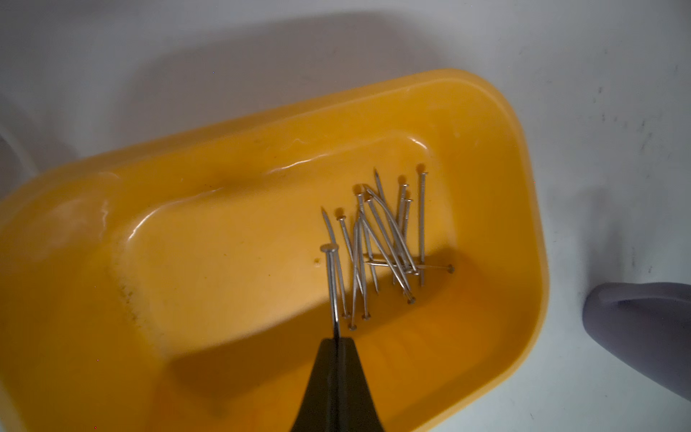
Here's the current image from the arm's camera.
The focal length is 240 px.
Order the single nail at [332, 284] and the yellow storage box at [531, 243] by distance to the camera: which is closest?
the yellow storage box
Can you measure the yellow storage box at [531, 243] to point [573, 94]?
17.8 centimeters
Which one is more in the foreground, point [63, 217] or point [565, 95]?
point [63, 217]
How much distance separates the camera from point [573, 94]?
22.1 centimeters
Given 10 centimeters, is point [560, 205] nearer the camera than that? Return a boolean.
false
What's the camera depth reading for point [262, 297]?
16.1 centimeters
